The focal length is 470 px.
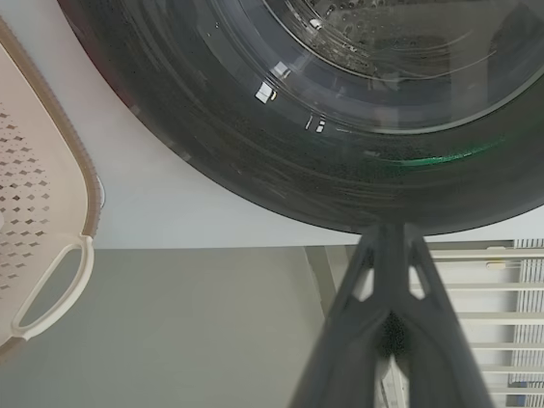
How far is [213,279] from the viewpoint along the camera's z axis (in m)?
1.051

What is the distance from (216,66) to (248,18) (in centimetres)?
5.4

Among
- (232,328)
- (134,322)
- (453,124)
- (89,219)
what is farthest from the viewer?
(232,328)

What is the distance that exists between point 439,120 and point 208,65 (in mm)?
191

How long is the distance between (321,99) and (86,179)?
0.247 meters

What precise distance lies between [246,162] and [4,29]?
0.718ft

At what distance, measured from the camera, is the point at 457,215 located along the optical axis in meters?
0.393

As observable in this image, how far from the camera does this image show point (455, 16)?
346mm

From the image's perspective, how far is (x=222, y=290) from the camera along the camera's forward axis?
1082 millimetres

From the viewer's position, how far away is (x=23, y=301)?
0.454 m

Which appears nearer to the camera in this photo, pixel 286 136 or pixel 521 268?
pixel 286 136

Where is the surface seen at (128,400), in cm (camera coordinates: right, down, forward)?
(-20.3, 28.8, 78.7)

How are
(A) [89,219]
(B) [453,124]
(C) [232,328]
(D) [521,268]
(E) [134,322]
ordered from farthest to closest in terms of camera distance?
(D) [521,268], (C) [232,328], (E) [134,322], (A) [89,219], (B) [453,124]

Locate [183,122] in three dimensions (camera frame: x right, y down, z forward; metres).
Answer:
(-0.069, -0.066, 0.403)

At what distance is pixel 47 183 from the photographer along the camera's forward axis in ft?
1.677

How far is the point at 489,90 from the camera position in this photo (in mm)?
350

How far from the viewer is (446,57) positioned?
0.365 m

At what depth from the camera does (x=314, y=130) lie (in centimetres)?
40.4

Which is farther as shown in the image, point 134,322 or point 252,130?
point 134,322

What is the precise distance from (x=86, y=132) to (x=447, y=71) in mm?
342

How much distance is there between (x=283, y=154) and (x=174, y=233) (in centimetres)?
20.2

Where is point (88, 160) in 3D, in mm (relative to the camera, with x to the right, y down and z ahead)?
(-173, -44, 506)

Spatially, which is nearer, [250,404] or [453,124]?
[453,124]
